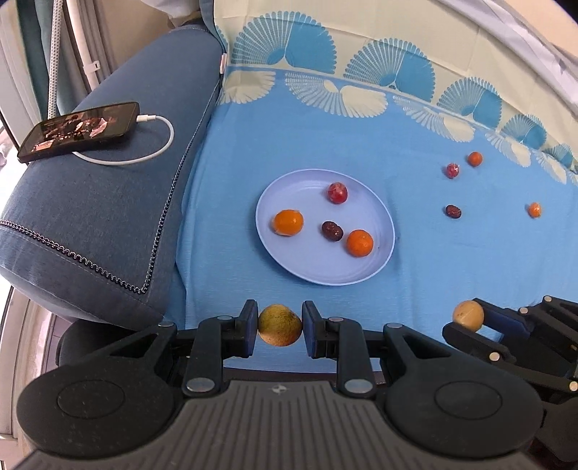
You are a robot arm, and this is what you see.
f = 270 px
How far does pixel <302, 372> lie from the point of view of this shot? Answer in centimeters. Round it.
Roughly 28 cm
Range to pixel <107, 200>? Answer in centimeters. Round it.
Roughly 22 cm
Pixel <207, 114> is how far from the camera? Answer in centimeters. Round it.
Roughly 48 cm
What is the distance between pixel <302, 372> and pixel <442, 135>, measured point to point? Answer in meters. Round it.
Roughly 0.63 m
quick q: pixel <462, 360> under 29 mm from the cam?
No
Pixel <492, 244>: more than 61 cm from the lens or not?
No
